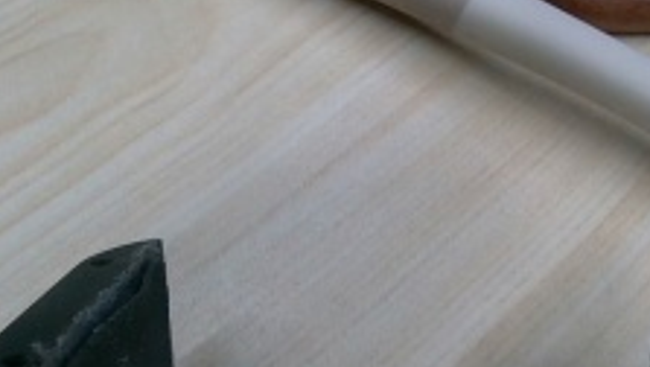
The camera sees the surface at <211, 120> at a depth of 5 inches.
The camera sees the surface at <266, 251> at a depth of 5 inches.
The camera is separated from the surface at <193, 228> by 5 inches.
